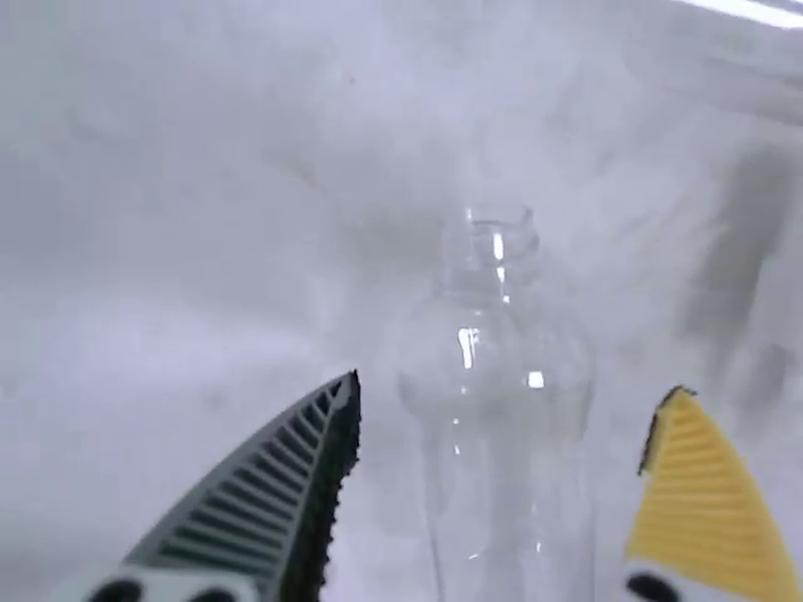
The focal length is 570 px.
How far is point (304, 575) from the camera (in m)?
0.08
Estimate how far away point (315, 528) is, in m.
0.09
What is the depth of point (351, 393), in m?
0.12
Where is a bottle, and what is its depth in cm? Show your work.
Pixel: (494, 364)
Edge pixels: (403, 402), (589, 402)
Apparent size = 589 - 403 = 186 px
Physical size ≈ 4.8 cm
Depth = focal length × physical size / apparent size = 570 × 4.8 / 186 = 14.7 cm
